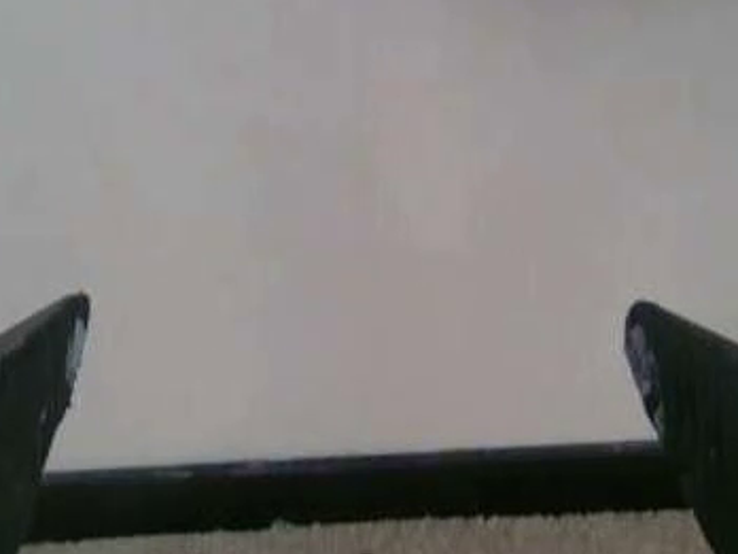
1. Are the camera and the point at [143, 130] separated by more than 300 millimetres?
yes
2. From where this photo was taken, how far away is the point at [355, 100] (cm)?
Estimated at 45.8 centimetres.
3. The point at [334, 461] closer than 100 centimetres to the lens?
yes
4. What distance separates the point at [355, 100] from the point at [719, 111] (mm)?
I get 240 millimetres.
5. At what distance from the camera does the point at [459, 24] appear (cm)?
Roughly 44.6 centimetres from the viewpoint.
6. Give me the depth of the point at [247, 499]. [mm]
Somewhere near 565 millimetres.
